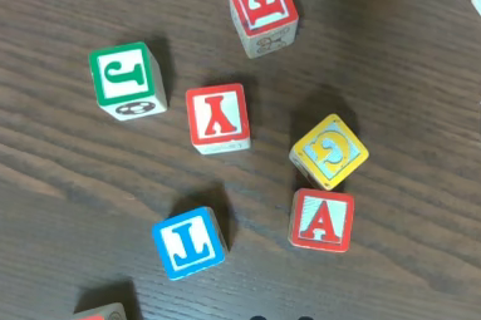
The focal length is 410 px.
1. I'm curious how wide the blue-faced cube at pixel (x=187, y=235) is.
3.2 cm
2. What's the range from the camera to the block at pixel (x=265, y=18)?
21.6 cm
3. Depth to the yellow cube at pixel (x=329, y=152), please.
21.4 cm
